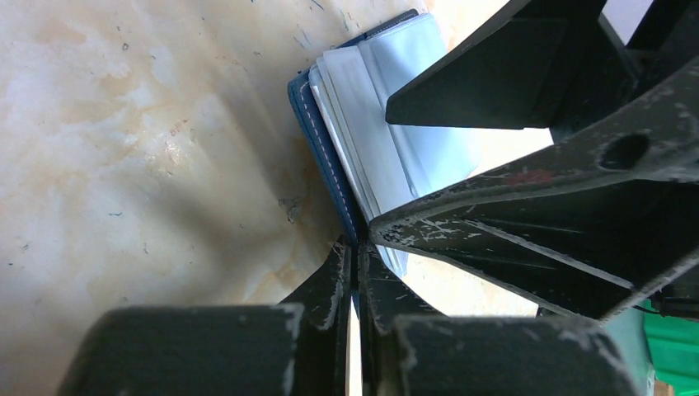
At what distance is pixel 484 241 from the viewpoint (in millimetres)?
115

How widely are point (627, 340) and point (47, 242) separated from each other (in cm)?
74.7

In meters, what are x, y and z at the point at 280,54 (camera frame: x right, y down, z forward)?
(-0.033, -0.062, 0.155)

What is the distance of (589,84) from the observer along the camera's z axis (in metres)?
0.137

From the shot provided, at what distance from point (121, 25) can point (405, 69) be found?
0.129 metres

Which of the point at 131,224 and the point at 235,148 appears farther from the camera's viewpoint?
the point at 235,148

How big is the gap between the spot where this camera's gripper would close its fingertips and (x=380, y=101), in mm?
73

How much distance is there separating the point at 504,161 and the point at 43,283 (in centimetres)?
30.1

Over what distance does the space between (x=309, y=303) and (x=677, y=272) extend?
0.088 metres

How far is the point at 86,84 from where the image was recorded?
10.6 centimetres

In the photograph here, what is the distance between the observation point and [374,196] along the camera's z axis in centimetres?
14.4

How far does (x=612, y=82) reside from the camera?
122mm

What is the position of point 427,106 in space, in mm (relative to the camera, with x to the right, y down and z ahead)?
(34, -43, 167)

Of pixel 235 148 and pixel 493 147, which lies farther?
pixel 493 147

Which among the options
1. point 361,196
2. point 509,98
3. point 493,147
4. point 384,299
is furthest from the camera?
point 493,147

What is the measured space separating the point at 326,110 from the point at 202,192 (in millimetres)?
54

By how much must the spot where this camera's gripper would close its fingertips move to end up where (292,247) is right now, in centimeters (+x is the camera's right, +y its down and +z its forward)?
(-2.7, 0.2, 0.4)

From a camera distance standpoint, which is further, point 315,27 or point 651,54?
point 315,27

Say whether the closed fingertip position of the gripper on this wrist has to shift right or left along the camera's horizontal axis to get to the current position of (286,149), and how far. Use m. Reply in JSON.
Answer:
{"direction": "left", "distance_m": 0.030}

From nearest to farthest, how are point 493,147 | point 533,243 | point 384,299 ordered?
point 384,299, point 533,243, point 493,147

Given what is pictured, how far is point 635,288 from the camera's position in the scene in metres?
0.095

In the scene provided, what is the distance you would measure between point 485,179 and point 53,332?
127mm

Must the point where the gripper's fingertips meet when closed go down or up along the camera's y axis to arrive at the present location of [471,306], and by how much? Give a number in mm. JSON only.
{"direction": "down", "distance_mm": 58}

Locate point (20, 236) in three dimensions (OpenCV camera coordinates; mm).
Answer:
(-90, 10, 94)

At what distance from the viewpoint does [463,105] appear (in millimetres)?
165

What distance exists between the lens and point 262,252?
144 mm

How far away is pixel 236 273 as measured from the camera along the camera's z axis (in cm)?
13.5
